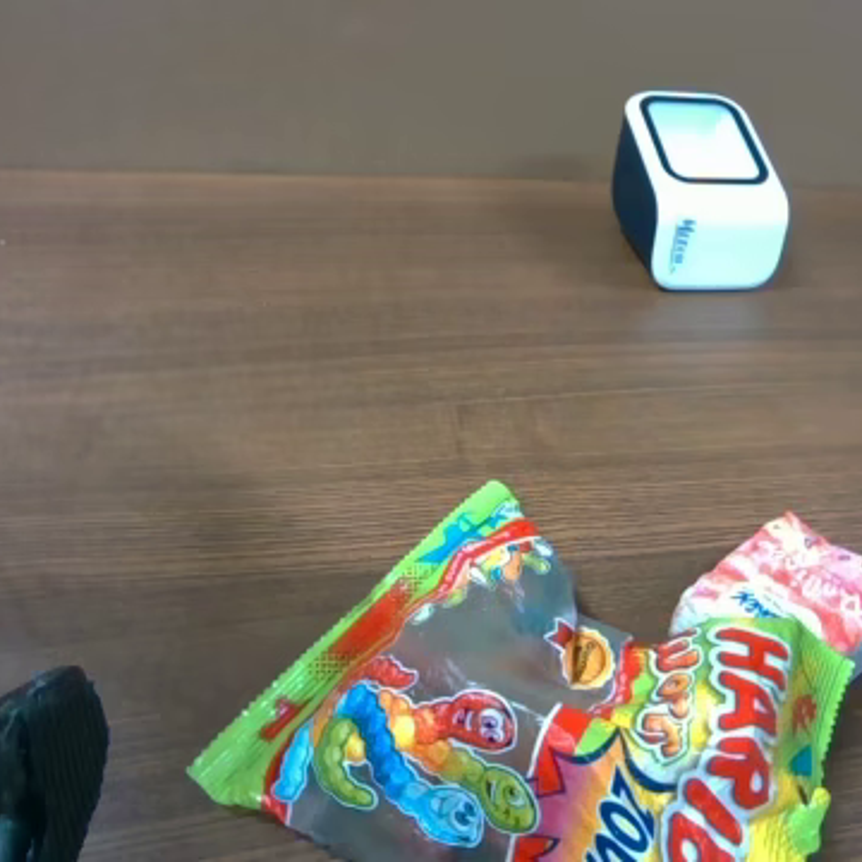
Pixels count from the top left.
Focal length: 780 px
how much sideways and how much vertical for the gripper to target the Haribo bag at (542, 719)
Right 0.4 inches; down 3.3 inches
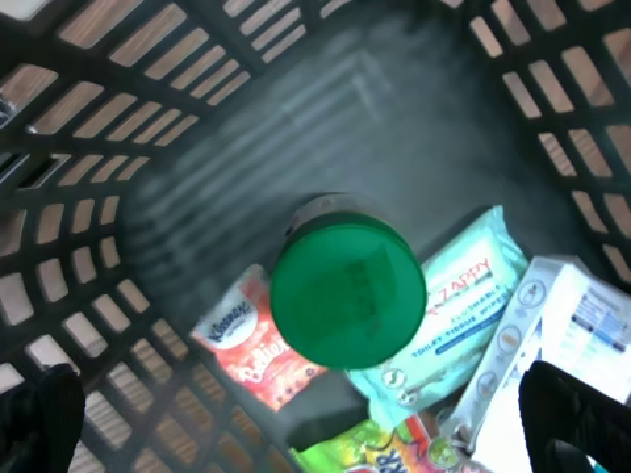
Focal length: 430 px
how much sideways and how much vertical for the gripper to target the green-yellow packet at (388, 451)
Right 2.0 inches; down 6.2 inches
